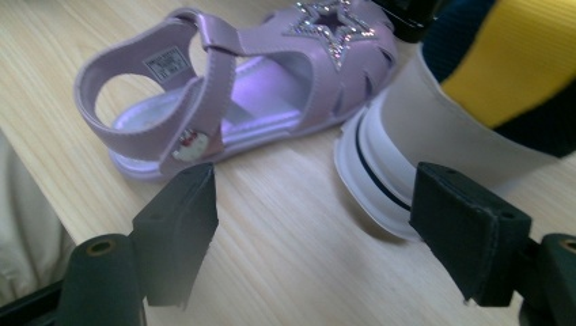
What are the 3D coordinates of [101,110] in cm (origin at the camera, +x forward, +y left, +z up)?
(19.2, 12.2, 3.4)

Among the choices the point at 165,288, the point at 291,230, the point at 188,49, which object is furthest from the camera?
the point at 291,230

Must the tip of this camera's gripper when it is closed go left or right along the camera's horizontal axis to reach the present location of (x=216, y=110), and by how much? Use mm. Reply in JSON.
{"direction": "left", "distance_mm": 39}

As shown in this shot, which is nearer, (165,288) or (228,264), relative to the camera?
(165,288)

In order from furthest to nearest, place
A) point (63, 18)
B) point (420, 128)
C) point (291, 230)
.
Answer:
point (63, 18), point (291, 230), point (420, 128)

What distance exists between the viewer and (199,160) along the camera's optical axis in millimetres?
156

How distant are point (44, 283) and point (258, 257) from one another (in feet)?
0.894

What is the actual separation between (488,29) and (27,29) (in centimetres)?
29.9

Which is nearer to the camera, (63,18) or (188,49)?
(188,49)

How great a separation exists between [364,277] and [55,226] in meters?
0.310

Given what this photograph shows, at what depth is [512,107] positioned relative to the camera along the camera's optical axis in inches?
3.32

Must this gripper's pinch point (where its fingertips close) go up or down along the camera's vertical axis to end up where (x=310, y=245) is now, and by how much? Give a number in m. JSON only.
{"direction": "down", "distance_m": 0.036}

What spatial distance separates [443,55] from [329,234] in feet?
0.320

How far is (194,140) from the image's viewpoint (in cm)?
13.1

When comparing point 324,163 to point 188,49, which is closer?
point 188,49

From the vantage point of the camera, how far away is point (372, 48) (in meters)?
0.162

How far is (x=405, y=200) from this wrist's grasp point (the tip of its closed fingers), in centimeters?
4.5

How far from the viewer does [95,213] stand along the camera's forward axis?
6.44 inches

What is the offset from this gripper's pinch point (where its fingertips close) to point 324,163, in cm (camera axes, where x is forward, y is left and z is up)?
(5.8, -1.2, 0.6)

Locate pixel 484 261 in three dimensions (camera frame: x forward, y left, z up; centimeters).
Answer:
(6.8, -4.6, -2.3)

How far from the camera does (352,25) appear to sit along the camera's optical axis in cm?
16.2

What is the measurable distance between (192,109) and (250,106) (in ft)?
0.179

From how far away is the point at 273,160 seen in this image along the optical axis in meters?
0.173

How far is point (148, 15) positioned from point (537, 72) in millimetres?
245

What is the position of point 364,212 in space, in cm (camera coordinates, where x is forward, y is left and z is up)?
(15.8, -4.1, -2.7)

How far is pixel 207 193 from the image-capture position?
89 millimetres

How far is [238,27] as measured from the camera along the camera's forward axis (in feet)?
0.709
